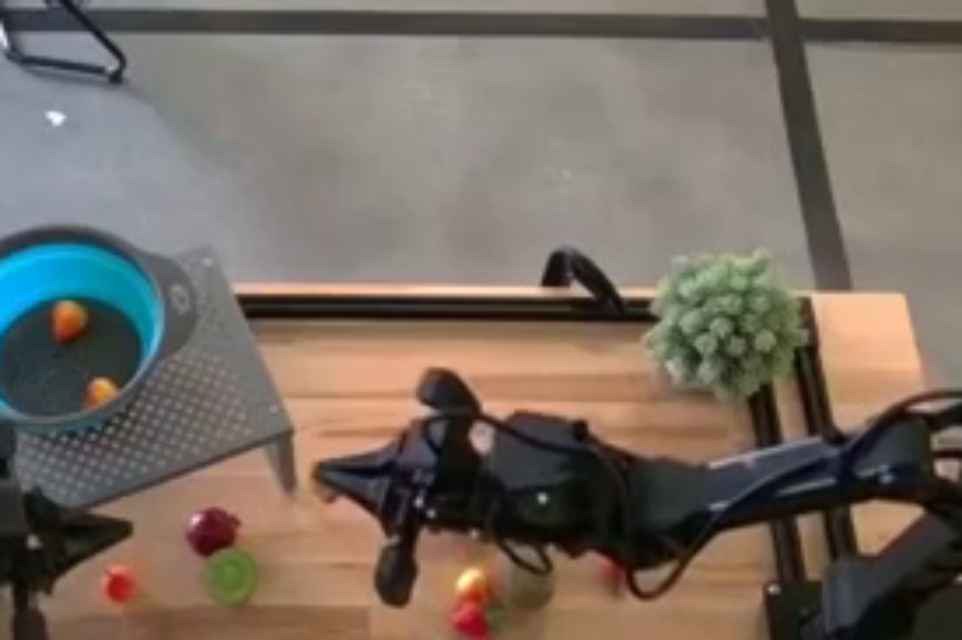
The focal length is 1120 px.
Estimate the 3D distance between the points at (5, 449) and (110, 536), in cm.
10.0
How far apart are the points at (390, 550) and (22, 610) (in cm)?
26.5
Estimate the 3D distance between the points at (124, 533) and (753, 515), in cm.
45.3
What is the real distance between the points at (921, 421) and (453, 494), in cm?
29.9
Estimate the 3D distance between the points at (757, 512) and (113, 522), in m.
0.461
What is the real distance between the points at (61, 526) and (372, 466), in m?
0.242
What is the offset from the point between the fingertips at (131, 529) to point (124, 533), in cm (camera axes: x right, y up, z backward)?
-0.4, -0.2, 1.0
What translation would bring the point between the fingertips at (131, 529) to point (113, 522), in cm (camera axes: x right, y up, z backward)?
-1.2, 0.6, 1.0
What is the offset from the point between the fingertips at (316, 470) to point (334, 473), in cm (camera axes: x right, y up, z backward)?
1.4, -0.3, 1.4
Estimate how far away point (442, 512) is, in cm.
79.4
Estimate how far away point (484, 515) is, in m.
0.825
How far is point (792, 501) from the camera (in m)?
0.737
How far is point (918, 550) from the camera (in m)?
0.811
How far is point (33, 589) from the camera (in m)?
0.813
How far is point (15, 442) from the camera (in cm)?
82.2
